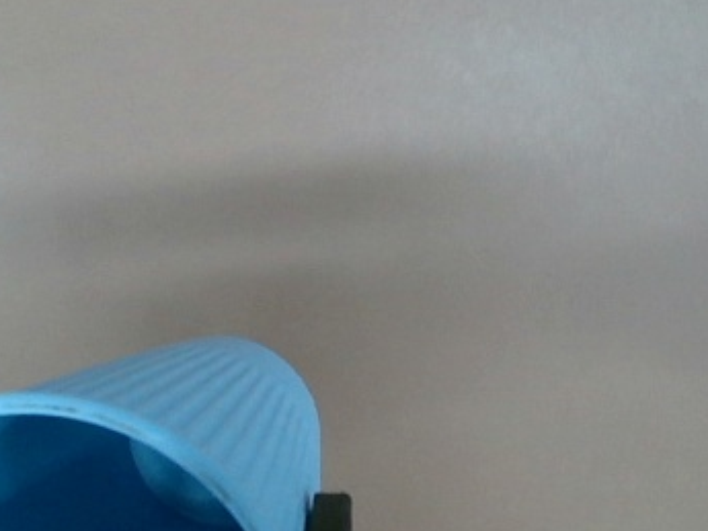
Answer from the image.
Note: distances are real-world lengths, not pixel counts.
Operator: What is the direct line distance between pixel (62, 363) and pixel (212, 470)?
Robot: approximately 33.3 centimetres
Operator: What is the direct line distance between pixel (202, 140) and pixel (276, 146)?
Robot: approximately 3.8 centimetres
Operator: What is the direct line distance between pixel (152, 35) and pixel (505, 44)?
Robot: approximately 17.3 centimetres
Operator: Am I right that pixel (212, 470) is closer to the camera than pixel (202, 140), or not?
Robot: yes
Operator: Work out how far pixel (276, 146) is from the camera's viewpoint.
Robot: approximately 39.4 centimetres
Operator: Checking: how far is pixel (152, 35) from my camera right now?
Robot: approximately 39.1 centimetres
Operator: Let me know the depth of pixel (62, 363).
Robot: approximately 42.7 centimetres
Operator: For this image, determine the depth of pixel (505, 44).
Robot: approximately 37.4 centimetres
